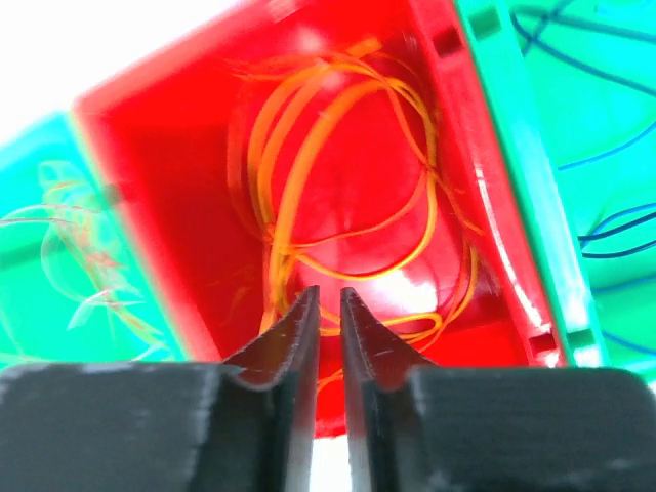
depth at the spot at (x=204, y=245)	158 mm
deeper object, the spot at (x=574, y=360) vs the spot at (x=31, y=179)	The spot at (x=31, y=179)
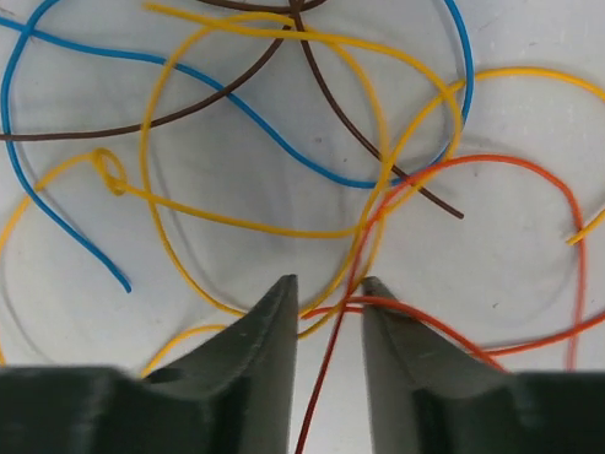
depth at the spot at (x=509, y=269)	154 mm
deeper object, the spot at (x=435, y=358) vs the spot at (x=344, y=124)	The spot at (x=344, y=124)
